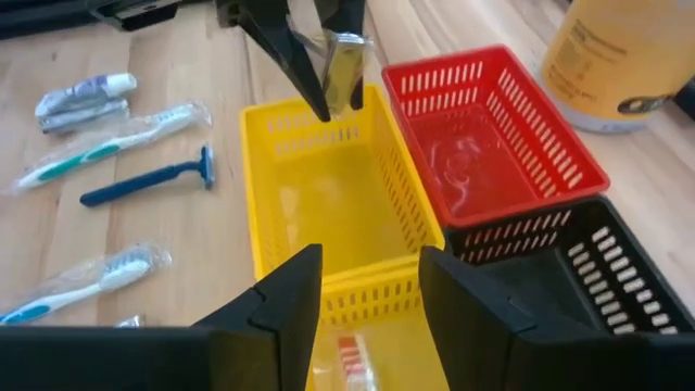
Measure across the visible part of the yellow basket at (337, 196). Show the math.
Physical size ≈ 11.3 cm
Edge pixels: (250, 224), (424, 192)
Size in the image = √((424 − 250)² + (224 − 192)²) = 177 px
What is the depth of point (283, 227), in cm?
28.2
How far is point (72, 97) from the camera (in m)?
0.351
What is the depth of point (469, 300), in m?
0.074
